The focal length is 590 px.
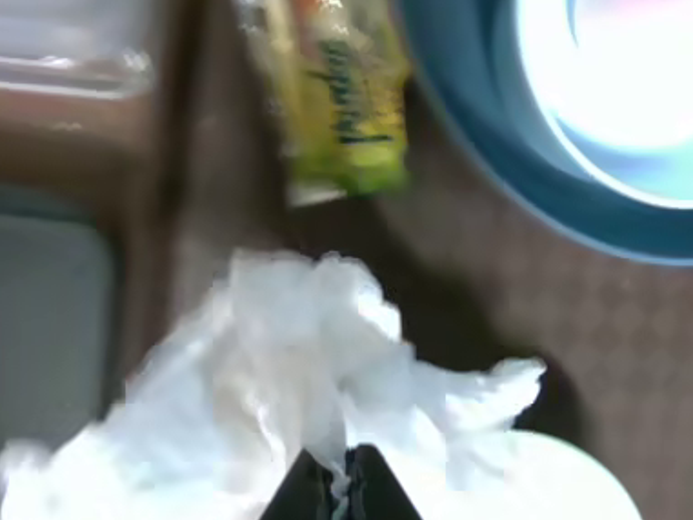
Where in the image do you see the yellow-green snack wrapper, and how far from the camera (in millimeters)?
[330, 73], 203 millimeters

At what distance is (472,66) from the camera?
195mm

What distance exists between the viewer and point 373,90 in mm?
206

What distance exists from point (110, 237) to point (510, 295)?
0.498 feet

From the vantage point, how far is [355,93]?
20.5 cm

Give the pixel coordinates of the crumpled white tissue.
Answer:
[275, 384]

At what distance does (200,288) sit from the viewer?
21.3 cm

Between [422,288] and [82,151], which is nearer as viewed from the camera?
[82,151]

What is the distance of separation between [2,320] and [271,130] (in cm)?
11.6

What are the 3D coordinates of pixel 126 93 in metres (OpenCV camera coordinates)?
(-0.077, -0.058, 0.205)

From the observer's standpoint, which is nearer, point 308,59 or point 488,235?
point 308,59

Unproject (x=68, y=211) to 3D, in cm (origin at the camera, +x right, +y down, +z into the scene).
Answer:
(-9.7, -1.7, 20.4)

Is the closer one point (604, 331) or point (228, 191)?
point (228, 191)

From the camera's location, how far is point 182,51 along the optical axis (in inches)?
8.16

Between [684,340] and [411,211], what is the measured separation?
0.13 metres

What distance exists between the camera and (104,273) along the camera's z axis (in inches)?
8.13

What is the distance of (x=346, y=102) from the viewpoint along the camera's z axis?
0.668 feet

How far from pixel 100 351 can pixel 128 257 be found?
0.115 ft

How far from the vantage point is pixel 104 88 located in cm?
20.4
